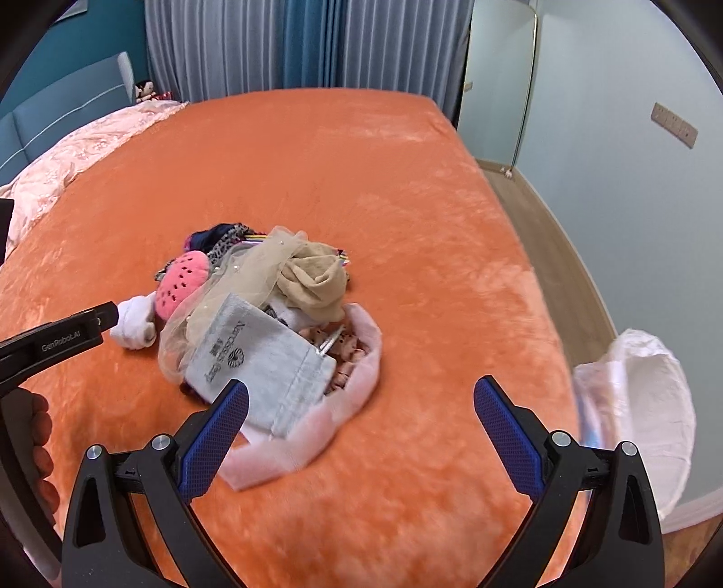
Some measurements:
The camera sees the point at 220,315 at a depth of 17.4 cm.
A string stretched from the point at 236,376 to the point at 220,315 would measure 4.5 cm.
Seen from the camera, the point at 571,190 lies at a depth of 109.7 cm.
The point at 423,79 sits 137.5 cm from the camera.
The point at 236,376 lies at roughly 17.9 cm from the camera.
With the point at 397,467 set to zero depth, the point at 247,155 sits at 33.4 cm.
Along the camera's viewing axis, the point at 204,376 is 16.8 cm out.
